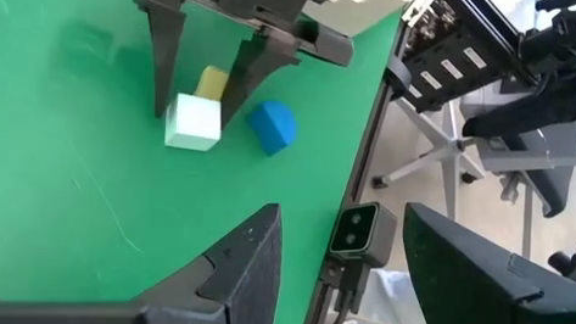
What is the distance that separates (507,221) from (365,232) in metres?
1.815

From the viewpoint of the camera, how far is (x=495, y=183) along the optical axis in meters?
1.836

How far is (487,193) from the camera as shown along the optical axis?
1784 mm

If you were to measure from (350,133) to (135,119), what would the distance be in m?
0.195

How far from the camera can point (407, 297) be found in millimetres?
888

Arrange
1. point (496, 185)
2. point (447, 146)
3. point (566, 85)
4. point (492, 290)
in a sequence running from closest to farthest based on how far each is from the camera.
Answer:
point (492, 290)
point (566, 85)
point (447, 146)
point (496, 185)

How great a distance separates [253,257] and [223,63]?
277 mm

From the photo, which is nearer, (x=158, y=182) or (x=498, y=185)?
(x=158, y=182)

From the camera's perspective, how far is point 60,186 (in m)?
0.239

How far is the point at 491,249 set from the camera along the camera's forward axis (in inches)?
2.95

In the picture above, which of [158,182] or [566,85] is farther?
[566,85]

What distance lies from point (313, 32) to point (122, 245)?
0.185 meters

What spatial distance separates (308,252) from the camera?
0.316 meters

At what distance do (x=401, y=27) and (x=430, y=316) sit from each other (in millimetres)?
459

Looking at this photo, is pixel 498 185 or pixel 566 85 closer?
pixel 566 85

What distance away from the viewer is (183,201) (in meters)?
0.276

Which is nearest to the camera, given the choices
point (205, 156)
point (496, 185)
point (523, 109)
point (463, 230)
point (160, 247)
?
point (463, 230)

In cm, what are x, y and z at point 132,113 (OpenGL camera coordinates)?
(-10.7, 3.3, -27.5)

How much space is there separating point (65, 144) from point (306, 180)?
17.9 cm

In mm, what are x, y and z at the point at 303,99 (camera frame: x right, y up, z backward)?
(15, 58, -362)

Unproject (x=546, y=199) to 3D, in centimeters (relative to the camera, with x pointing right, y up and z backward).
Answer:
(77.1, -11.1, -113.9)

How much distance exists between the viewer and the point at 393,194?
4.897ft

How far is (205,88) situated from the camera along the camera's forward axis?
28.4cm
